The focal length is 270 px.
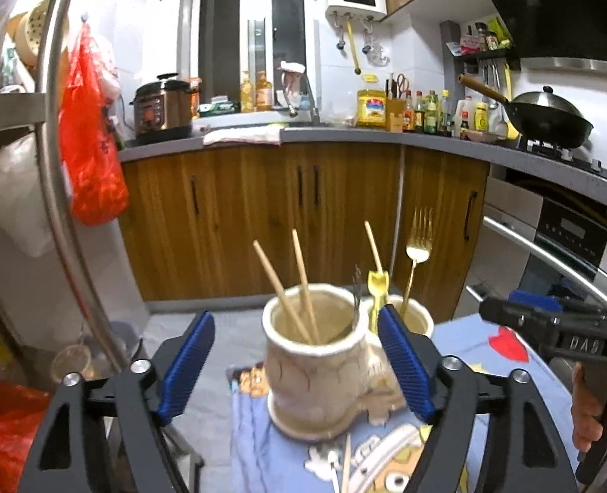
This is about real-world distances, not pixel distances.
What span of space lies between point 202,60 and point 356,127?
40.77 inches

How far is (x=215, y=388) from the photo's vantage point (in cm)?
82.1

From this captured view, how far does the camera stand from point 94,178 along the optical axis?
0.58 m

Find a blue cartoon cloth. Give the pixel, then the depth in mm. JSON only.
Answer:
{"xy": [280, 467], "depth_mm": 201}

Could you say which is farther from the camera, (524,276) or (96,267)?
(96,267)

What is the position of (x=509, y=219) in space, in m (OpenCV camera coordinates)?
(0.516, -0.067, 0.516)

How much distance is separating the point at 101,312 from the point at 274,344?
299 mm

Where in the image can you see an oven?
[563,238]

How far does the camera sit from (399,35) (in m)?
1.12

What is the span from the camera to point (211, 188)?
3.084ft

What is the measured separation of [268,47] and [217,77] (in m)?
0.37

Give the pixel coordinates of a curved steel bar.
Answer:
[55, 174]

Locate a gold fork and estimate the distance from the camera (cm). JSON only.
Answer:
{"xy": [418, 251], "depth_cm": 26.6}

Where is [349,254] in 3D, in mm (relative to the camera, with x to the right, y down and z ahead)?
(204, 33, 1166)

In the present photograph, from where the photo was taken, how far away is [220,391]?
2.663ft

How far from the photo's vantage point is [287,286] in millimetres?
1188

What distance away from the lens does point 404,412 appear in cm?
25.7

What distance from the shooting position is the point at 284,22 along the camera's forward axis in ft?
4.10

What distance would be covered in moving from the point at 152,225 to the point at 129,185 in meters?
0.19

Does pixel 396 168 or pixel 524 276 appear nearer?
pixel 524 276

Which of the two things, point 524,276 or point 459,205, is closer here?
point 524,276
